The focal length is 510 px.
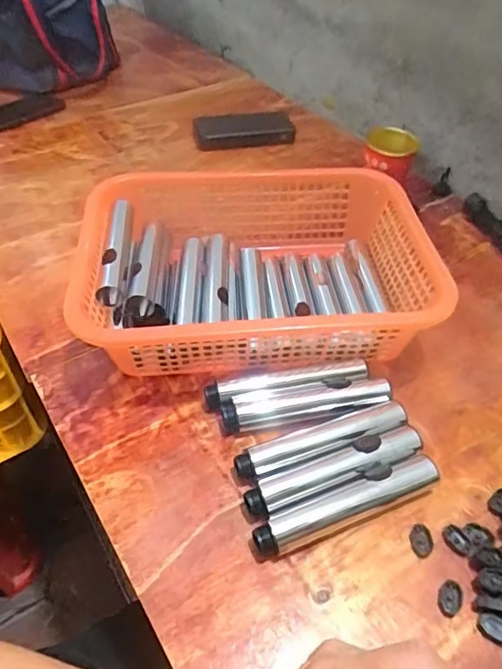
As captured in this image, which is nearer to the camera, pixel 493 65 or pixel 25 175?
pixel 493 65

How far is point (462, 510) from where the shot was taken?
1.309ft

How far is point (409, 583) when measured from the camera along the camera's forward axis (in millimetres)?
362

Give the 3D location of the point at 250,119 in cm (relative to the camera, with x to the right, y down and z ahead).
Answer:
(-0.1, -32.3, 76.3)

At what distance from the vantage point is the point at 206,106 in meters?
0.870

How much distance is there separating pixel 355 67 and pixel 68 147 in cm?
45.5

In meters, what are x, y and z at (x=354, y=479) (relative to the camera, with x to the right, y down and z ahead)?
(0.080, 0.112, 0.394)

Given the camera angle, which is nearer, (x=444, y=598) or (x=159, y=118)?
(x=444, y=598)

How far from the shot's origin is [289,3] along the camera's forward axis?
2.691 feet

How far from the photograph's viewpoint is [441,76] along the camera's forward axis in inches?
26.34

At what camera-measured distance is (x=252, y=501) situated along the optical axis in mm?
384

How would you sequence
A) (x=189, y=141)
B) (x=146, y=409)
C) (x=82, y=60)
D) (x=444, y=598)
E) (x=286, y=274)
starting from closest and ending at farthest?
(x=444, y=598)
(x=146, y=409)
(x=286, y=274)
(x=189, y=141)
(x=82, y=60)

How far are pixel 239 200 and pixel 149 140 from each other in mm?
297

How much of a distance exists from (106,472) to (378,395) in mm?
242

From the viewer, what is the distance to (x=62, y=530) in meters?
1.014

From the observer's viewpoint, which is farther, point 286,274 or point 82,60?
point 82,60

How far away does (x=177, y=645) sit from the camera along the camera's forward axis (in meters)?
0.334

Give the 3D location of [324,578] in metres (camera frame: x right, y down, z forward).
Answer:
(0.053, 0.174, 0.362)

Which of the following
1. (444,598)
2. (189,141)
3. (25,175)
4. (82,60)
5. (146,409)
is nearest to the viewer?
(444,598)

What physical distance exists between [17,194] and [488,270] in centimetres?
61.1

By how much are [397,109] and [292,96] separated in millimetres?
262

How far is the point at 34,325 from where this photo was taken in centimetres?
53.1

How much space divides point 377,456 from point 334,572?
0.094m
